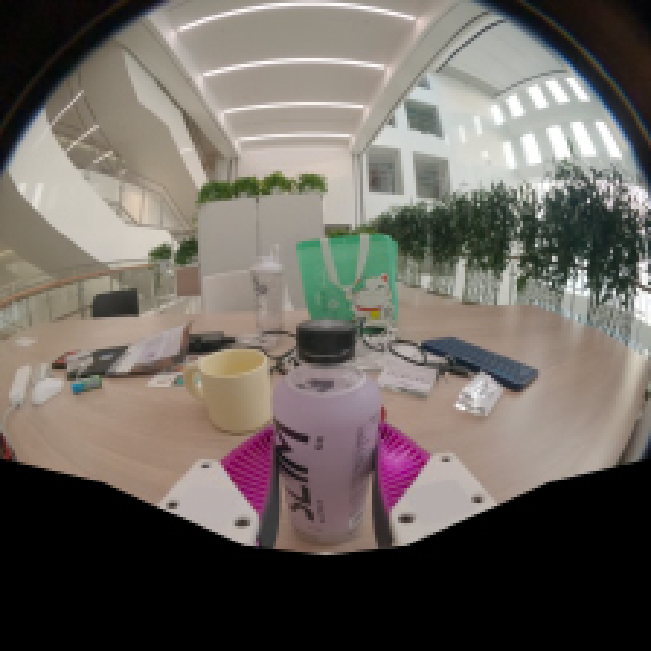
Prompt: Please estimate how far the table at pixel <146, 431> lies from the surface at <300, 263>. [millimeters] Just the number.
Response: 543

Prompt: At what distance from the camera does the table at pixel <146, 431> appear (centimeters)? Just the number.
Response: 25.5

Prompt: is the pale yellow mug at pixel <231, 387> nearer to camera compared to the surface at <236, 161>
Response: Yes

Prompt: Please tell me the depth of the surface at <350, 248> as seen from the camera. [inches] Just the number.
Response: 24.5

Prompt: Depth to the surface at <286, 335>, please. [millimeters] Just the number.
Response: 680

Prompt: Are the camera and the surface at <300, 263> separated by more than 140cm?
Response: No

